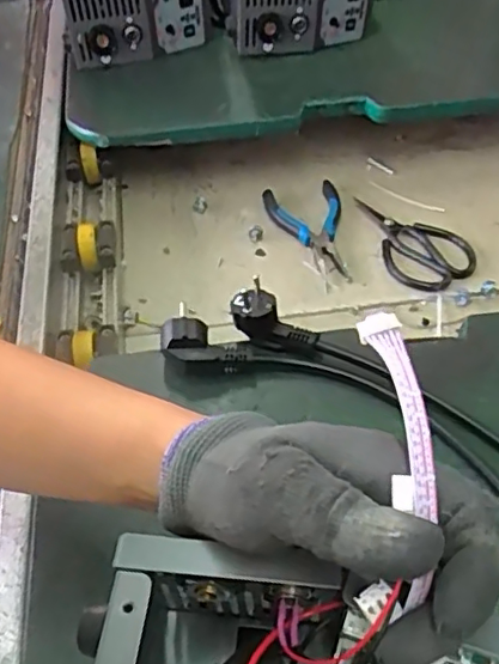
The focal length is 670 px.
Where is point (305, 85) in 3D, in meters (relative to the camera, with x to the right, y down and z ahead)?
(0.066, -0.283, 0.802)

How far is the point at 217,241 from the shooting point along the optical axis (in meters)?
0.752

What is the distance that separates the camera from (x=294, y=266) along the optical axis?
0.728 meters

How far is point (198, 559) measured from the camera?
10.40 inches

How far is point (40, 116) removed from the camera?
2.550 feet

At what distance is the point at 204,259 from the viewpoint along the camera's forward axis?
73.5cm

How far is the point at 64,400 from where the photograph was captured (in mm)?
315

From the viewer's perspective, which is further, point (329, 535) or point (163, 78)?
point (163, 78)

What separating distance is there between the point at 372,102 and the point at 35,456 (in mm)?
593

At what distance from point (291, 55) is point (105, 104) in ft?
0.755

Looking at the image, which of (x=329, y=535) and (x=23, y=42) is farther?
(x=23, y=42)

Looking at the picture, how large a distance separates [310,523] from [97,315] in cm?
47.7

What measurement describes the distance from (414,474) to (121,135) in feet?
1.962

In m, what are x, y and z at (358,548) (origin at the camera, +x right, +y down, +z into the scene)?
(0.036, 0.072, 0.217)

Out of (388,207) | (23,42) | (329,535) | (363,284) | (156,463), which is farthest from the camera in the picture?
(23,42)

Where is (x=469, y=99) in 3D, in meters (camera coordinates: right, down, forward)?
(0.244, -0.255, 0.758)

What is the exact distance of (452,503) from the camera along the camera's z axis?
23.0 centimetres

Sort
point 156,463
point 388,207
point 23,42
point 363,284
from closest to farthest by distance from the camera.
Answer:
point 156,463 < point 363,284 < point 388,207 < point 23,42

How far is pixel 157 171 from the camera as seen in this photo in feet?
2.770

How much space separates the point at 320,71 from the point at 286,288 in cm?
29.3

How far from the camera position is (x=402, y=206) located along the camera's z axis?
0.791 meters

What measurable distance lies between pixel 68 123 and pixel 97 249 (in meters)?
0.183
